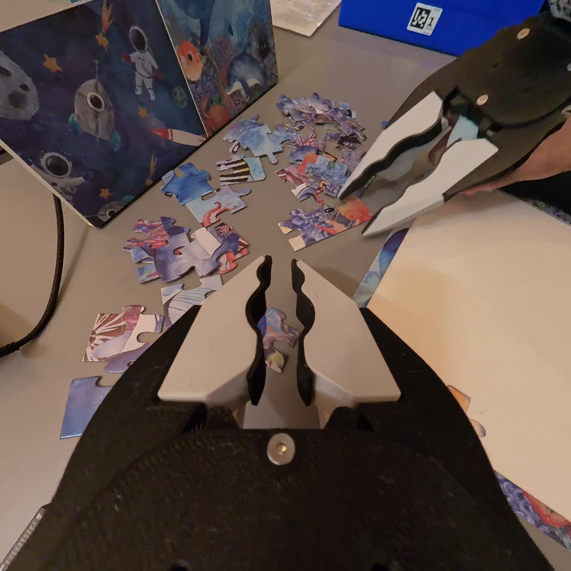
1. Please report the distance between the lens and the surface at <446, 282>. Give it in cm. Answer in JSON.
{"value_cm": 21.7}
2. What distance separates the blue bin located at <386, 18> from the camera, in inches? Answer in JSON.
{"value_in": 15.4}
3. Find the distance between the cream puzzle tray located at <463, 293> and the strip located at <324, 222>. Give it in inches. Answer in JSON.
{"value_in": 5.5}
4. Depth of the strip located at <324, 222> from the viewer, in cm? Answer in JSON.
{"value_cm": 23.3}
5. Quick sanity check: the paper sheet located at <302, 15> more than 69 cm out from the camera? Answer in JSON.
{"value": false}
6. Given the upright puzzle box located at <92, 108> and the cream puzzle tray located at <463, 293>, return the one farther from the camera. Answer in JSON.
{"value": "cream puzzle tray"}
